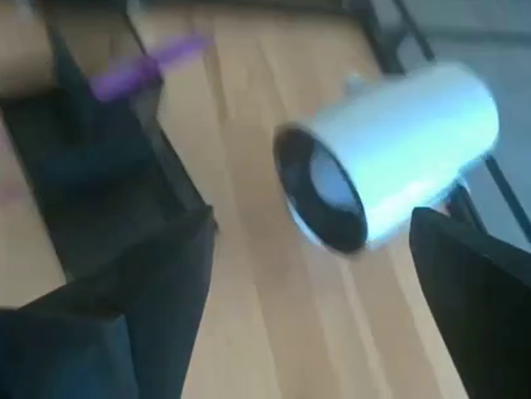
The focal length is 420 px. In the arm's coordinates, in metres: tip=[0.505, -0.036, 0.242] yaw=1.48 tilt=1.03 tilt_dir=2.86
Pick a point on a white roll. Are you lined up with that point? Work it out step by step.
White roll: at (391, 152)
Where the gripper would land if lowered vertically: (184, 385)
Error right in the image: about 0.099 m
Error up in the image: about 0.119 m
Image right, in the arm's axes = (cos(yaw), sin(yaw)) = (cos(1.48), sin(1.48)) = (0.091, 0.996)
Image up, in the arm's axes = (-sin(yaw), cos(yaw)) = (-0.996, 0.091)
Move = error right * image right + error up * image up = 0.099 * (0.091, 0.996) + 0.119 * (-0.996, 0.091) = (-0.110, 0.109) m
New position = tip + move = (0.505, -0.036) + (-0.110, 0.109) = (0.395, 0.073) m
Length of the move = sqrt((-0.110)^2 + 0.109^2) = 0.155 m
Lined up (within 0.02 m)? 0.155 >= 0.02, so no
